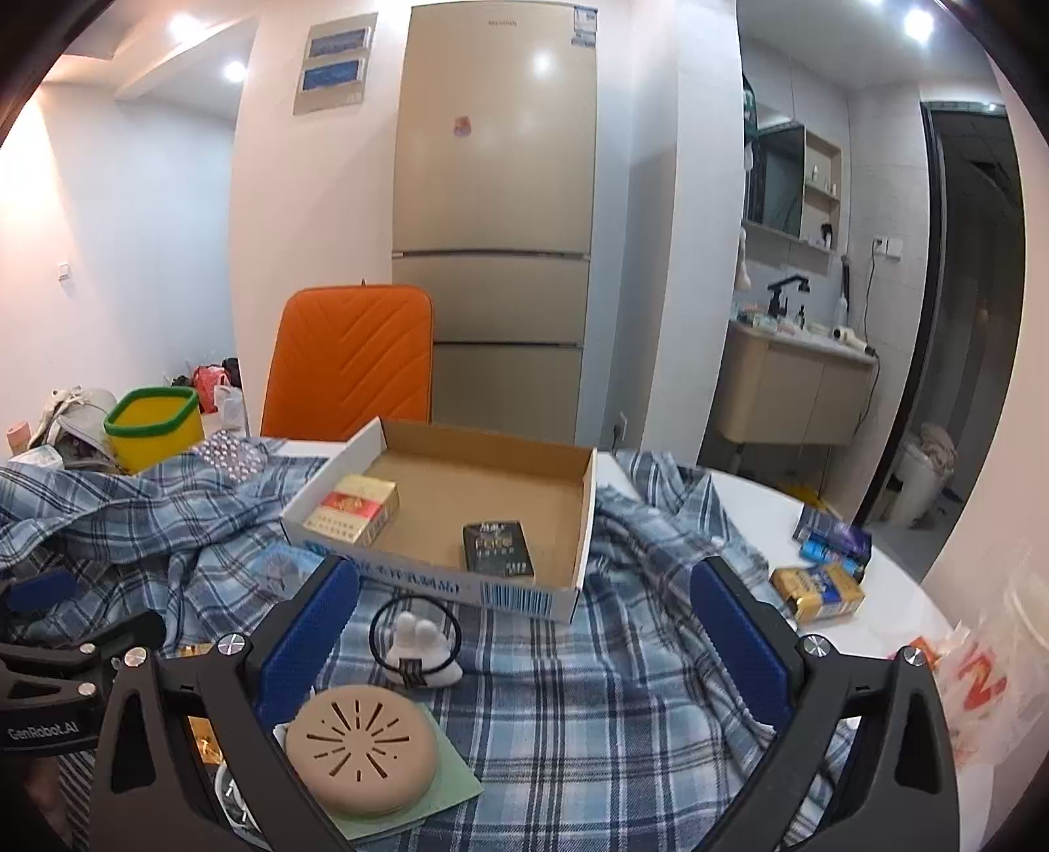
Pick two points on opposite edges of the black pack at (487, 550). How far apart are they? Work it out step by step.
True span: about 4.8 cm
Opposite edges: (463, 550), (527, 550)
Span in the image = 527 - 463 = 64 px
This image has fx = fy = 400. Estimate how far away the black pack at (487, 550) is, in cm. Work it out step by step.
Distance = focal length * true span / span in the image = 400 * 4.8 / 64 = 30.0 cm
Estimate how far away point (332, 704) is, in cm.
16.4
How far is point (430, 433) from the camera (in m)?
0.421
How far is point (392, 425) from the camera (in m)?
0.427
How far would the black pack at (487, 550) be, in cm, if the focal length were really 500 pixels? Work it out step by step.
Distance = focal length * true span / span in the image = 500 * 4.8 / 64 = 37.5 cm
